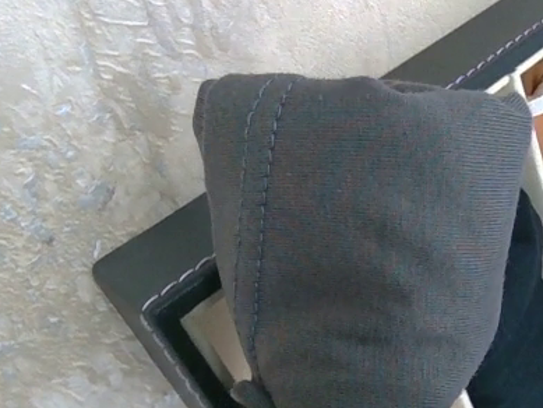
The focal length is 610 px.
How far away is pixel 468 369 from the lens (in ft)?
0.33

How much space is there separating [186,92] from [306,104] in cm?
8.3

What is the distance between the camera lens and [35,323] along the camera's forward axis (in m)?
0.16

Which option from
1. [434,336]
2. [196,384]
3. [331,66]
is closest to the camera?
[434,336]

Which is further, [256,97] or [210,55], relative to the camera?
[210,55]

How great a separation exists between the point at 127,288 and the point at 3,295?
0.04 m

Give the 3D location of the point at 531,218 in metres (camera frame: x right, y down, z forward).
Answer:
(0.082, 0.004, 0.183)

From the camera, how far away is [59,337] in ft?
0.55

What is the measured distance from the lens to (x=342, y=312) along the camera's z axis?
0.322ft

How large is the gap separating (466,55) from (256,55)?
0.07 m

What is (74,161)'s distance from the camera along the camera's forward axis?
0.541 feet

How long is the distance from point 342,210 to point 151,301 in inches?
2.11

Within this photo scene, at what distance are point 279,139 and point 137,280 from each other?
61mm

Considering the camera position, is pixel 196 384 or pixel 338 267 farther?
pixel 196 384

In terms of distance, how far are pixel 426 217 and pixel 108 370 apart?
0.12 meters

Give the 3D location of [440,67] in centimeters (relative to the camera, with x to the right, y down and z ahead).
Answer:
(5.3, -4.2, 18.5)

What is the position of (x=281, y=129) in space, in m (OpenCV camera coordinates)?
(0.002, -0.012, 0.101)

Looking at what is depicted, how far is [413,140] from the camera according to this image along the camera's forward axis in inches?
3.76

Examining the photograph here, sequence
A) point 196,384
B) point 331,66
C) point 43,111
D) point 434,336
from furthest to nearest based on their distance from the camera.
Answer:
point 331,66
point 43,111
point 196,384
point 434,336

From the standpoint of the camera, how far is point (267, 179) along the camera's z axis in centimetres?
10.2

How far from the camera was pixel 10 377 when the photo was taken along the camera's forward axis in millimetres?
163

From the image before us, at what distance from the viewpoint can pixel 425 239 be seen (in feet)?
0.31
